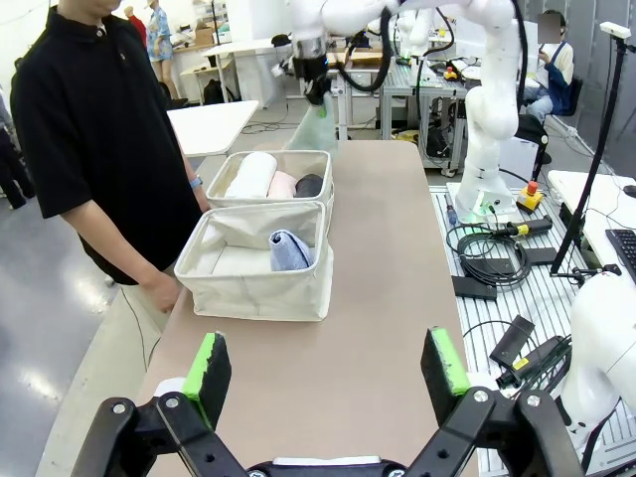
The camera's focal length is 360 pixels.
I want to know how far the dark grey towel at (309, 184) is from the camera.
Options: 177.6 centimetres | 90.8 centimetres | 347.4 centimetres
90.8 centimetres
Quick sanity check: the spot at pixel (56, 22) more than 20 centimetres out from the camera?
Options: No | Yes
Yes
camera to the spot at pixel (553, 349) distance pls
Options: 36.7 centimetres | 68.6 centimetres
68.6 centimetres
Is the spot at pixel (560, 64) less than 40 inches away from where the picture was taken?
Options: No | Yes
No
